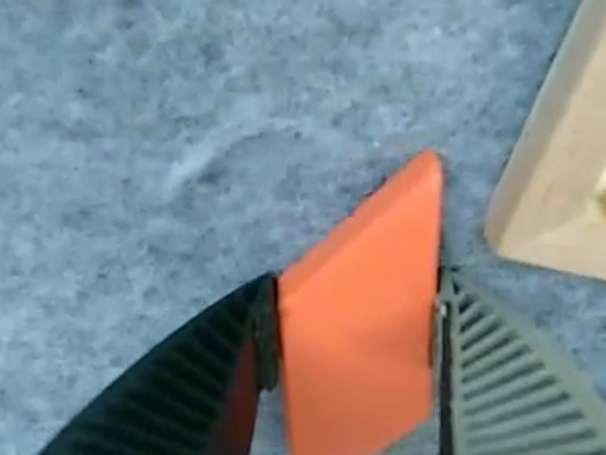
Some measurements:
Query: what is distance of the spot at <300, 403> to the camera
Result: The camera is 5.2 in from the spot at <300, 403>.
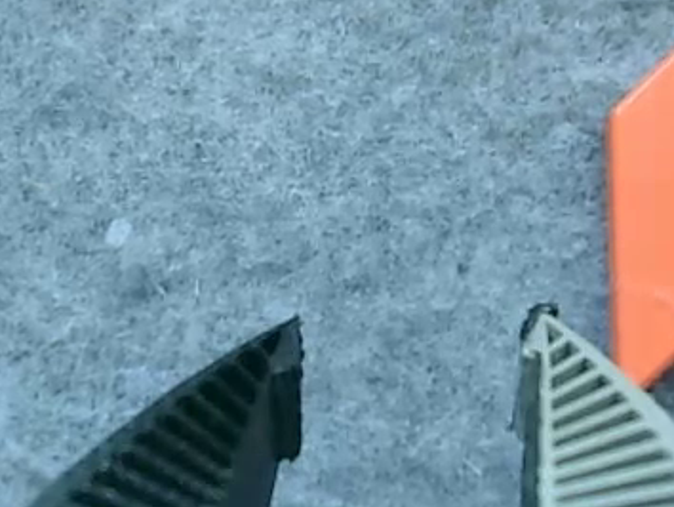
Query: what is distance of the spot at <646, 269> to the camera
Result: The camera is 5.3 in from the spot at <646, 269>.
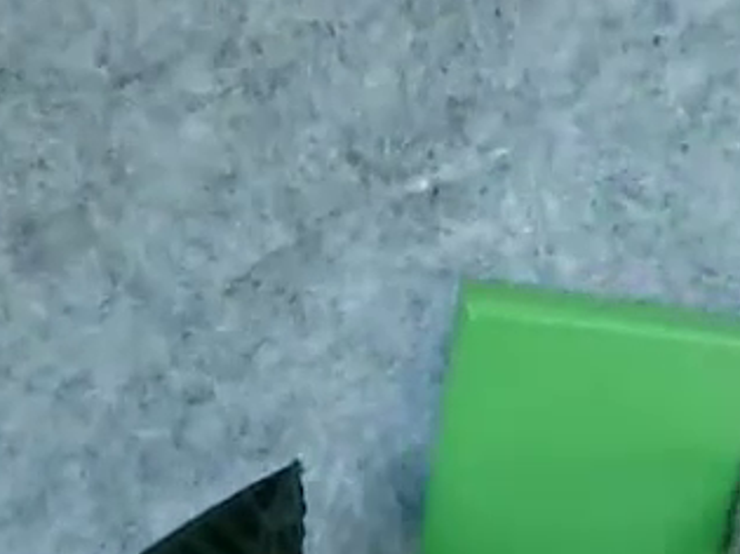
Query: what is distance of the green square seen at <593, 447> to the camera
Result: The camera is 4.8 in from the green square seen at <593, 447>.
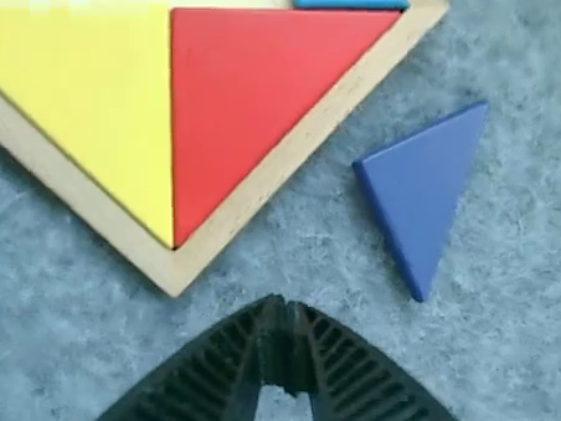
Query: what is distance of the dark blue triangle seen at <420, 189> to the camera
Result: The camera is 6.5 in from the dark blue triangle seen at <420, 189>.
